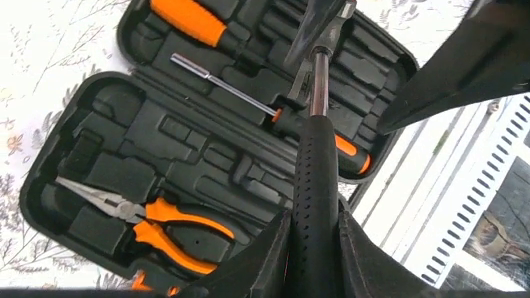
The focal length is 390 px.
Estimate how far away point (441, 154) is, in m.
0.42
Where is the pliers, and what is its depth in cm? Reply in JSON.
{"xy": [147, 217], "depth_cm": 32.5}
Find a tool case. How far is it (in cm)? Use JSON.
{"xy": [152, 132], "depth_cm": 32.4}
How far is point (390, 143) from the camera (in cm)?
37.3
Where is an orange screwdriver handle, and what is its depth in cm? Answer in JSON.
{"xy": [178, 9], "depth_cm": 32.2}
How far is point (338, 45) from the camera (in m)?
0.37
